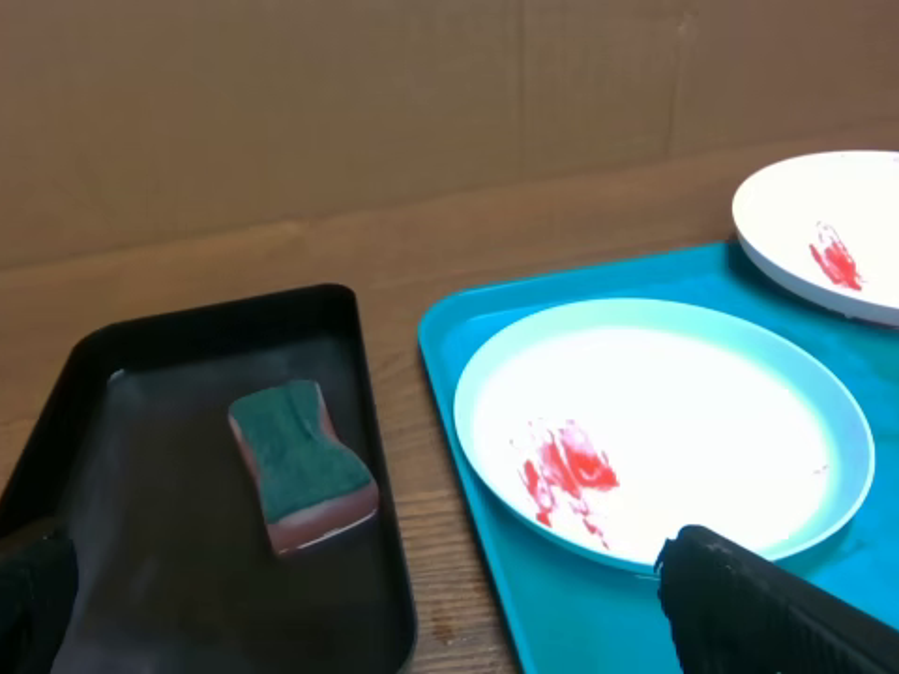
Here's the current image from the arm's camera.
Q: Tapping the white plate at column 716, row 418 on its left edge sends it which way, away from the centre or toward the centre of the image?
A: Away from the centre
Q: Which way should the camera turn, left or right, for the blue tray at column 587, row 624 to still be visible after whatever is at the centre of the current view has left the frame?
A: Right
